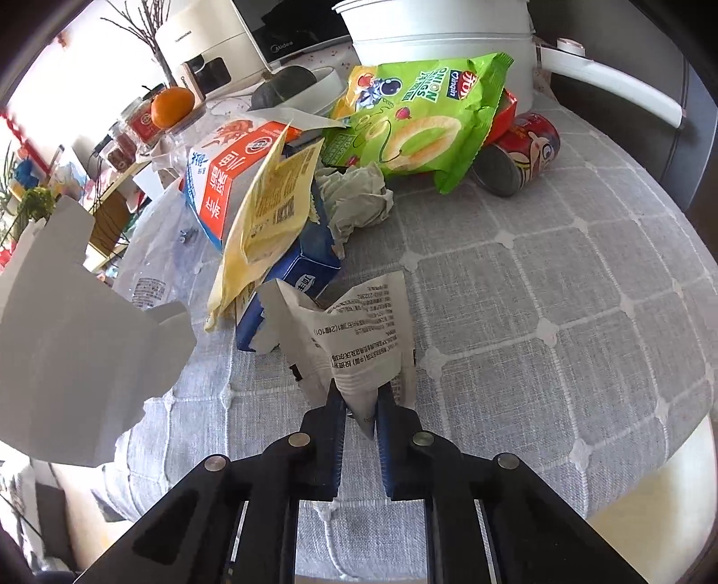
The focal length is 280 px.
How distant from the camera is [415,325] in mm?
162

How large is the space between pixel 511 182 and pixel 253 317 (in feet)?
0.657

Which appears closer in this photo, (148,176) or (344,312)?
(344,312)

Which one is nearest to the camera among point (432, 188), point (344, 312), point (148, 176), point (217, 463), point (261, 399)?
point (217, 463)

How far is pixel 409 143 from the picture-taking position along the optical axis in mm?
175

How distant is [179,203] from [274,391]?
0.406m

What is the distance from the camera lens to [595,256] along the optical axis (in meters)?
0.140

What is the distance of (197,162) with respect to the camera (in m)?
0.210

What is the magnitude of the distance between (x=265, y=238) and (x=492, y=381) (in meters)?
0.145

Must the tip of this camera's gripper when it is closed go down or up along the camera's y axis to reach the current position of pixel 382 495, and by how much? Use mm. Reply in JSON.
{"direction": "down", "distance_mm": 57}

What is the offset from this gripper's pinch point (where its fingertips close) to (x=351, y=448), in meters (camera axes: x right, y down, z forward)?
(-0.006, 0.036, 0.011)

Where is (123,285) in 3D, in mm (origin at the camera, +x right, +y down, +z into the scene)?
(-366, -48, 307)

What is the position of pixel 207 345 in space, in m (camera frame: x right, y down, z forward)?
(-0.128, 0.024, 0.205)

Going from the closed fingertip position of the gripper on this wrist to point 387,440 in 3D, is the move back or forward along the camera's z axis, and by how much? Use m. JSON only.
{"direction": "back", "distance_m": 0.050}

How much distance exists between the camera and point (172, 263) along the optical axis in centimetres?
28.4

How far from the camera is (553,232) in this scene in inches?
6.26

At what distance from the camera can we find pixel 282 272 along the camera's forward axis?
13.8cm

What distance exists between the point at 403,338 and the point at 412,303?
2.00 inches

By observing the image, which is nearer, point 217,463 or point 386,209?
point 217,463

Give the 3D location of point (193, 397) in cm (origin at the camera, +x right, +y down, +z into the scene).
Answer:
(-13.3, 6.4, 18.4)

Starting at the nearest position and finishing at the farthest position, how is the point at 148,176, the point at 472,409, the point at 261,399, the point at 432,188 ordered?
the point at 472,409, the point at 261,399, the point at 432,188, the point at 148,176

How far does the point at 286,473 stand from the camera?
64mm

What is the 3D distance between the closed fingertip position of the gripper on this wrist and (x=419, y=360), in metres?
0.041

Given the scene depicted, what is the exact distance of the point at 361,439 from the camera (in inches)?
5.56

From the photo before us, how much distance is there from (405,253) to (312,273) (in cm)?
7.9

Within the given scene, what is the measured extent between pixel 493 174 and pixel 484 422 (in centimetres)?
17.3
